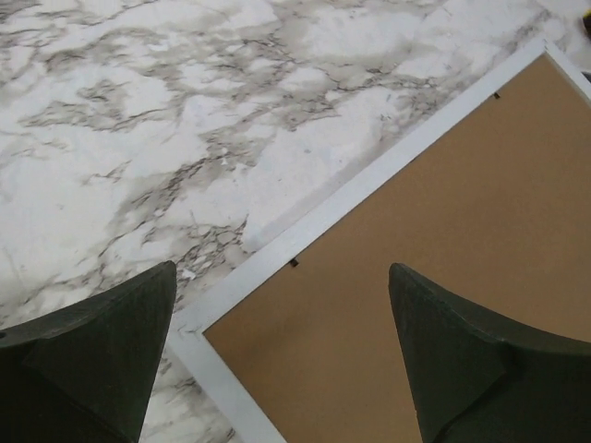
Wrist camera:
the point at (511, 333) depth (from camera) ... 8 cm
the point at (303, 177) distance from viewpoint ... 28 cm
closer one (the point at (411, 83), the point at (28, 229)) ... The point at (28, 229)
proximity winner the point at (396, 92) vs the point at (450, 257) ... The point at (450, 257)
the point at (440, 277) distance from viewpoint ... 27 cm
